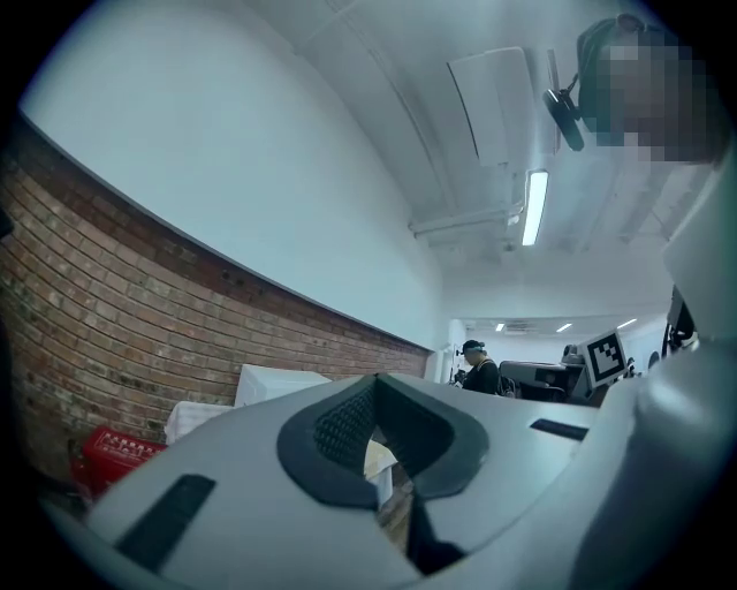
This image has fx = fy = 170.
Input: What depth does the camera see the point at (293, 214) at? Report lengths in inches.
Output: 34.4 in
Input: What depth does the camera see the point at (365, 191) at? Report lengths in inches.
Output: 56.9 in
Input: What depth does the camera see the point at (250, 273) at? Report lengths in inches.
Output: 32.2 in
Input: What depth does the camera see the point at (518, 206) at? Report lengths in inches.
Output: 59.5 in
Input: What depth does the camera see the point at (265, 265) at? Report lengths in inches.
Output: 29.7 in
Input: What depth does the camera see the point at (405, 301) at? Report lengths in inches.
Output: 82.0 in
